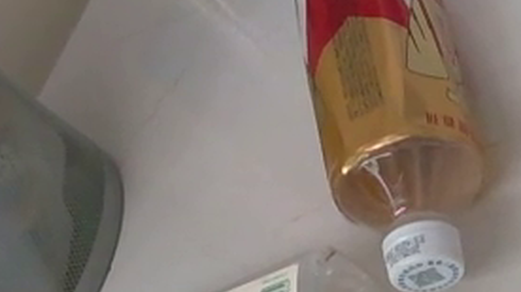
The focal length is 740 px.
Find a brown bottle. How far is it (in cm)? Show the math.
Location: (395, 117)
Opposite edges: (320, 133), (463, 97)
Apparent size = √((463 − 320)² + (133 − 97)²) = 147 px
Real size ≈ 6.2 cm
Depth = focal length × real size / apparent size = 740 × 6.2 / 147 = 31.2 cm
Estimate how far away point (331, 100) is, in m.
0.326
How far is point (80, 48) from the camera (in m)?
0.681
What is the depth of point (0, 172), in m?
0.439
